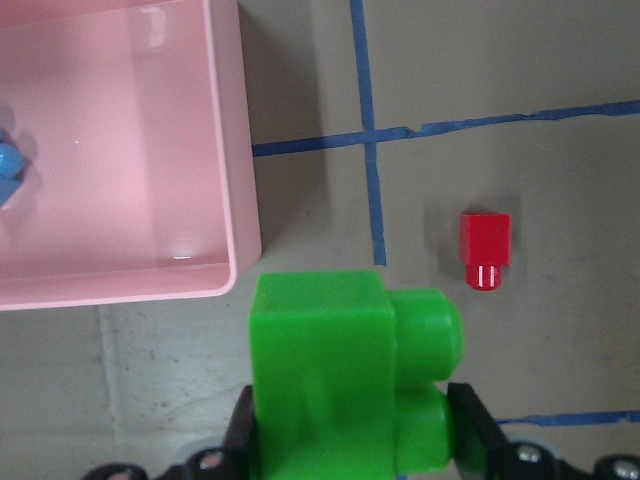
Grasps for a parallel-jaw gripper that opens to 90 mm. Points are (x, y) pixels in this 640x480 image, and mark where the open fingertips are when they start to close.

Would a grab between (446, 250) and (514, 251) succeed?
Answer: Yes

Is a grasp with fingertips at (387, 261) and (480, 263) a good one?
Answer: No

